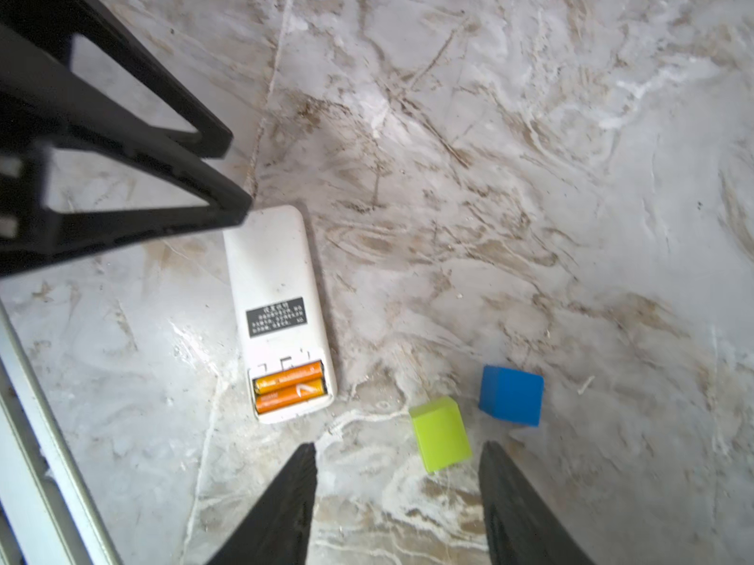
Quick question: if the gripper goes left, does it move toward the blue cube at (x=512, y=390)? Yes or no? no
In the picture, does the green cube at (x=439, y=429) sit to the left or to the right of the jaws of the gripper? right
